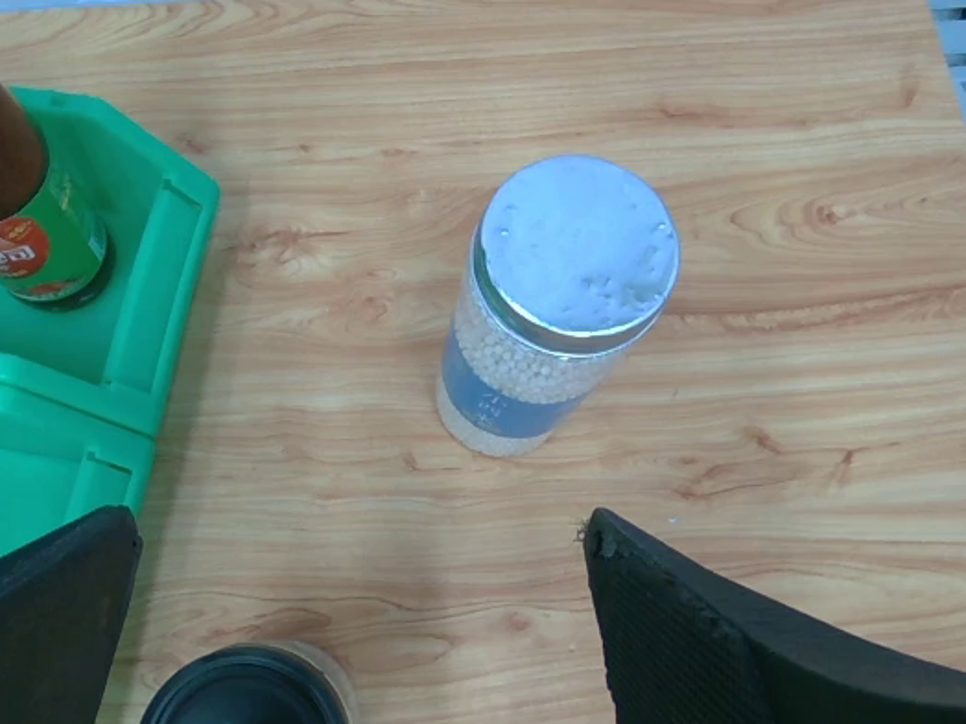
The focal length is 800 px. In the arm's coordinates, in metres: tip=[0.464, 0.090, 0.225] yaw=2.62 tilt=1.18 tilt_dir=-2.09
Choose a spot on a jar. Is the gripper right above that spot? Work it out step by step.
Jar: pixel (572, 266)
Where the gripper would land: (370, 613)
Gap right in the picture ≈ 0.057 m
Gap up in the picture ≈ 0.081 m
Picture right, in the arm's axes = (cos(yaw), sin(yaw)) = (cos(2.62), sin(2.62)) = (-0.867, 0.498)
Picture up, in the arm's axes = (-sin(yaw), cos(yaw)) = (-0.498, -0.867)
Move = gap right · picture right + gap up · picture up = 0.057 · (-0.867, 0.498) + 0.081 · (-0.498, -0.867) = (-0.090, -0.042) m
Goal = tip + move = (0.464, 0.090) + (-0.090, -0.042) = (0.374, 0.048) m
Length of the move = √((-0.090)² + (-0.042)²) = 0.099 m
Lined up (within 0.02 m)? 0.099 ≥ 0.02, so no
